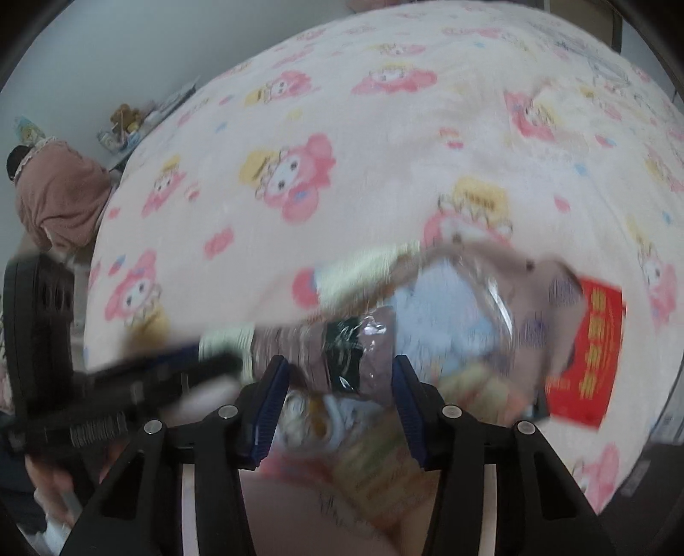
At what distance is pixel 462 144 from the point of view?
17.6 cm

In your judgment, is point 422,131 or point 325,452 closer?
point 325,452

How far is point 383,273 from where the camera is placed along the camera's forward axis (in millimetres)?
158

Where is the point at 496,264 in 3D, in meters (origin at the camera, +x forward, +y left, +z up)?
(0.119, -0.082, 0.015)

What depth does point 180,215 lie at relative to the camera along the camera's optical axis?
237 millimetres

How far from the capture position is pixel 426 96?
0.188 metres

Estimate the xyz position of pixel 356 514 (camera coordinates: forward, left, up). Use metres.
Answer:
(0.107, -0.010, -0.122)

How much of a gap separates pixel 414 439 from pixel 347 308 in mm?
92

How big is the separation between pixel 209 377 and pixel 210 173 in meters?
0.225

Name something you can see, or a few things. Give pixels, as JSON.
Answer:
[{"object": "red packet", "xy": [592, 355]}, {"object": "blurred clear bag", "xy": [448, 308]}, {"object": "brown garment", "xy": [60, 197]}]

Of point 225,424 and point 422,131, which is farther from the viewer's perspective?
point 422,131

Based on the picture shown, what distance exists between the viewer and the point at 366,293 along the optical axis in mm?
153

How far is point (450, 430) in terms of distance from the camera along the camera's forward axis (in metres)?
0.065

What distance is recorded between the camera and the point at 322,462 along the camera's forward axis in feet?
0.433

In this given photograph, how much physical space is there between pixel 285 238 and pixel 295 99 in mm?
194

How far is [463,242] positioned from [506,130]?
0.146m

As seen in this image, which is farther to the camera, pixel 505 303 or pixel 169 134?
pixel 169 134

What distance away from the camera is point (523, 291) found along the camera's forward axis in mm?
107
